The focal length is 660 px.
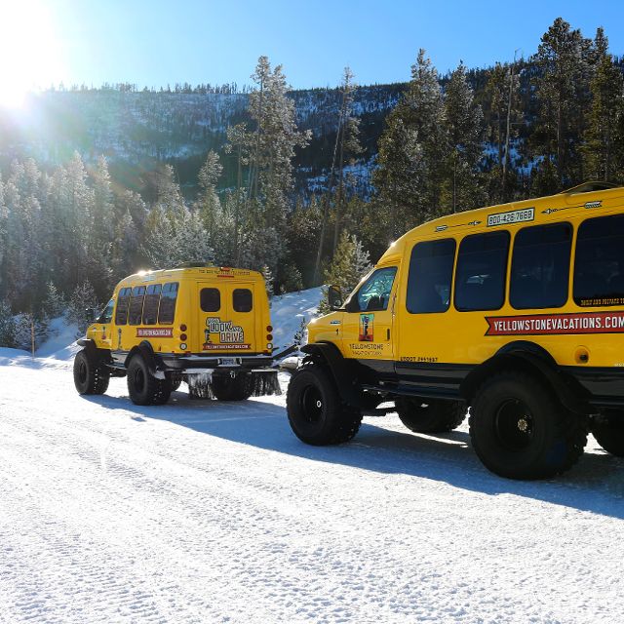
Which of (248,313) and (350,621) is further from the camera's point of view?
(248,313)

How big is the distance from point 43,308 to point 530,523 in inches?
2180

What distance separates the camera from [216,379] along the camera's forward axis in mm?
13602

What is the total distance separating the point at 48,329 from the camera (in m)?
48.6

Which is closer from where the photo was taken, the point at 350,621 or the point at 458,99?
the point at 350,621

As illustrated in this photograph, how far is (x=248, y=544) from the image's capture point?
13.9 feet

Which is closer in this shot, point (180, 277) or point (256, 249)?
point (180, 277)

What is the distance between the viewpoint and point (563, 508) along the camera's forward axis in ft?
16.9

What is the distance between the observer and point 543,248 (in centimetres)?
616

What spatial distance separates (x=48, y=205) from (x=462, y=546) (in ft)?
274

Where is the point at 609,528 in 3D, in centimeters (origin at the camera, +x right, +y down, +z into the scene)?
(210, 153, 462)

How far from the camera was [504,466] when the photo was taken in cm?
612

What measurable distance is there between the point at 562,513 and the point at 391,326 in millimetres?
3188

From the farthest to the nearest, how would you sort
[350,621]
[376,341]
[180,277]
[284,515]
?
[180,277] → [376,341] → [284,515] → [350,621]

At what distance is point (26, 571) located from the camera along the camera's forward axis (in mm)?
3773

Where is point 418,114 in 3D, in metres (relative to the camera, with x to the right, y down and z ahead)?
(8.15, -15.07, 50.09)

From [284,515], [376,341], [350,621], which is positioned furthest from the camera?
[376,341]

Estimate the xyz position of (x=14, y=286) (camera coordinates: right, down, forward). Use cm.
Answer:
(-3328, -289, 7331)

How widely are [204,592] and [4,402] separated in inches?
398

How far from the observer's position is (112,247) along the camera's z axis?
251ft

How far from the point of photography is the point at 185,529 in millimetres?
4547

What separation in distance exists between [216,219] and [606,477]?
55500 mm

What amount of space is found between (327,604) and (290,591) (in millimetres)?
262
